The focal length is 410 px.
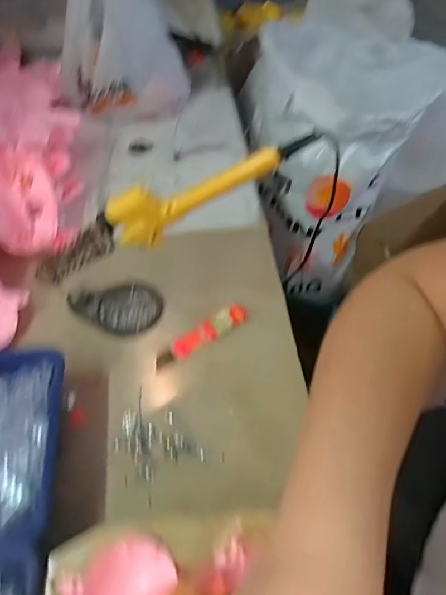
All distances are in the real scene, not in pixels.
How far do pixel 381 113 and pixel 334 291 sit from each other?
427 millimetres

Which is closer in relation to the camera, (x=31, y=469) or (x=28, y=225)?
(x=31, y=469)

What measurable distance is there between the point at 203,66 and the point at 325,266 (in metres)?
0.456

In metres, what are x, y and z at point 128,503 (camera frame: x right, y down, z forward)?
(-0.071, 0.154, 0.309)

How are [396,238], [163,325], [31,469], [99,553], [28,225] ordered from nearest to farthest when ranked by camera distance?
[99,553] → [31,469] → [163,325] → [28,225] → [396,238]

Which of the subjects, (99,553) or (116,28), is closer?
(99,553)

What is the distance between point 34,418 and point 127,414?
7.7 cm

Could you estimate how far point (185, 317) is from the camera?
423 millimetres

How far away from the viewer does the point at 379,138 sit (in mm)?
647

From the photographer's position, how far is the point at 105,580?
0.246 metres

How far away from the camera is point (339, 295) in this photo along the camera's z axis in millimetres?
921

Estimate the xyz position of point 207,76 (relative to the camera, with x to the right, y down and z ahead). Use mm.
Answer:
(-29, -422, 790)

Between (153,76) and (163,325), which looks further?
(153,76)

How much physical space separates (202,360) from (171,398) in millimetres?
45

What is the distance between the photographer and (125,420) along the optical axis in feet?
1.168

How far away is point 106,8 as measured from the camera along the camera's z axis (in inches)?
22.72

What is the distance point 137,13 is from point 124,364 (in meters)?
0.531

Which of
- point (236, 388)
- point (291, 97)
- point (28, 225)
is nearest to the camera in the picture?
point (236, 388)

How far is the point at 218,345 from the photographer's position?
394mm

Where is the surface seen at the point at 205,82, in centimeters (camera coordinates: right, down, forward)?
(-3.3, -39.8, 76.3)

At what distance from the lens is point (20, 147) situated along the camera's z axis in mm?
494

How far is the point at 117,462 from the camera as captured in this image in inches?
13.10

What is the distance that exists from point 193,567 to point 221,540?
0.84 inches
